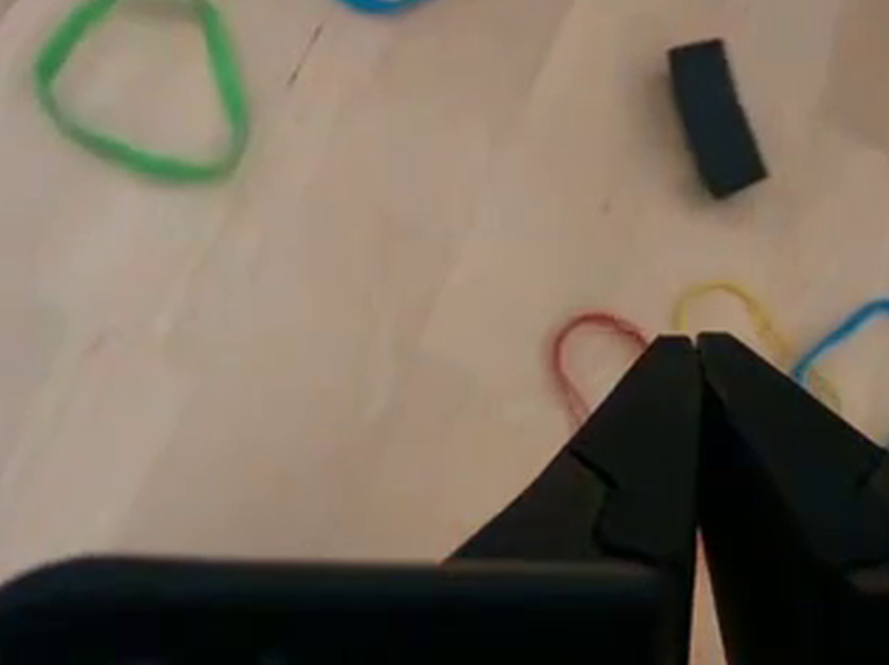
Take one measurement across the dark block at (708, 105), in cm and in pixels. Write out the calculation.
Real size: about 5.1 cm
Opposite edges: (688, 46), (737, 190)
Apparent size = sqrt((737 - 688)^2 + (190 - 46)^2) = 152 px
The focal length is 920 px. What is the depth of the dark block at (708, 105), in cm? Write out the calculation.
Distance = focal length * real size / apparent size = 920 * 5.1 / 152 = 30.9 cm
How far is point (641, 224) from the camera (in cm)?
29.0
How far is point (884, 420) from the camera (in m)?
0.293
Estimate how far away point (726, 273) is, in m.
0.293
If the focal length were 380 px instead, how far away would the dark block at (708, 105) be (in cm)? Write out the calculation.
Distance = focal length * real size / apparent size = 380 * 5.1 / 152 = 12.7 cm
